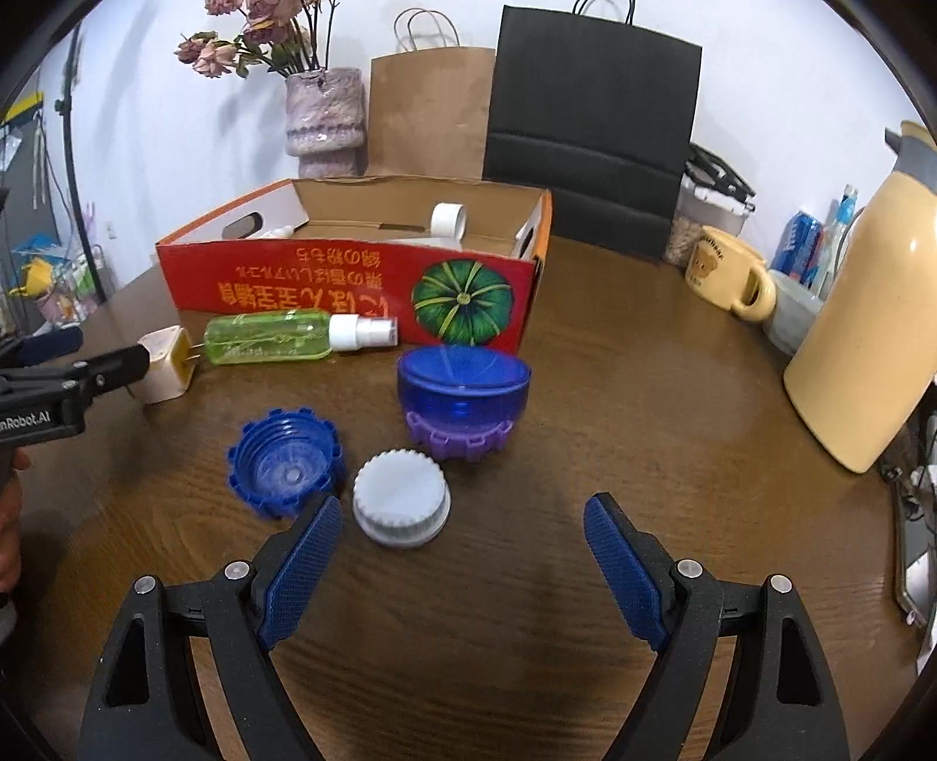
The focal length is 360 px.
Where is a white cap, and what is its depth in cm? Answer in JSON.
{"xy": [402, 498], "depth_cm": 13.4}
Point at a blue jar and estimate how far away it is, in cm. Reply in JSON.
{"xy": [463, 404], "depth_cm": 15.0}
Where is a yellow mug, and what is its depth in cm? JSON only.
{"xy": [729, 276], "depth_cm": 30.8}
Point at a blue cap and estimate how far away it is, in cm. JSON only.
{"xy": [287, 463], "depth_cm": 15.0}
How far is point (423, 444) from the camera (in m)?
0.162
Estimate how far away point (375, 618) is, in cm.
11.3
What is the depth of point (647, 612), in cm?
6.2
